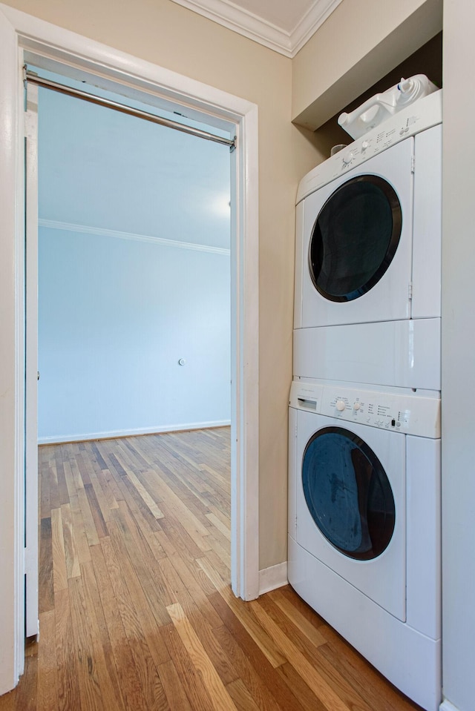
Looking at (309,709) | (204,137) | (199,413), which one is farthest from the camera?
(199,413)

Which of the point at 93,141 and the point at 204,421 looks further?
the point at 204,421

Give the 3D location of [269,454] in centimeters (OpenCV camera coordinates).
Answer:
(14, 44, 147)

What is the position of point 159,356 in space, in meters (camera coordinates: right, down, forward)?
(-1.08, 0.01, 4.53)

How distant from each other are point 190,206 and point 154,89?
223 centimetres

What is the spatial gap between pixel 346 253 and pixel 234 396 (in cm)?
74

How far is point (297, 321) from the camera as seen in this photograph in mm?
1494

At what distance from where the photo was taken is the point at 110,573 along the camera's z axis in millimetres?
1612

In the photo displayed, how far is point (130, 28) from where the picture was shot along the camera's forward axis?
1.20 m

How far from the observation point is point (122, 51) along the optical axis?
3.84ft

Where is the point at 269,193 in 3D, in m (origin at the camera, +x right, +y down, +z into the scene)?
(0.14, -0.73, 1.46)

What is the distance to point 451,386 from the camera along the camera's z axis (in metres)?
0.91

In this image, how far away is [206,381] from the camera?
4875 mm

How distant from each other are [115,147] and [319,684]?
310 centimetres

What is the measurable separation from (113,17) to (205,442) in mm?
3692

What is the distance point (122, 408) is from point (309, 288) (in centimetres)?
353

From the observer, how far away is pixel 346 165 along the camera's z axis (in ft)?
4.01

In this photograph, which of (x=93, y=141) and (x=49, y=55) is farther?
(x=93, y=141)

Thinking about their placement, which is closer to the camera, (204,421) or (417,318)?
(417,318)

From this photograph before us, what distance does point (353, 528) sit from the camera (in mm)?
1145

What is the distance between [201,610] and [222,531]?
0.62 meters

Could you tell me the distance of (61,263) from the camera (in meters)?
3.92

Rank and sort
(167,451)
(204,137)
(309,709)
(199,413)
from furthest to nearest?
(199,413) → (167,451) → (204,137) → (309,709)
